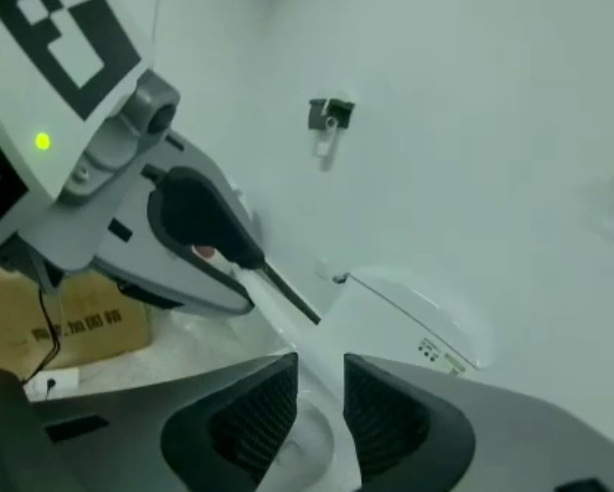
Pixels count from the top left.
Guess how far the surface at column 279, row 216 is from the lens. 135.1 cm
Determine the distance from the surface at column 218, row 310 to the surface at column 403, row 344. 43.7 cm
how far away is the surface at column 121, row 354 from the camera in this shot 71.9 cm
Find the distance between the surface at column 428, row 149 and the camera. 62.0 cm
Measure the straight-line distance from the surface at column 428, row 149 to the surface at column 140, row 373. 132.6 cm
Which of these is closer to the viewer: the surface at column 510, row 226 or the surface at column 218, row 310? the surface at column 218, row 310
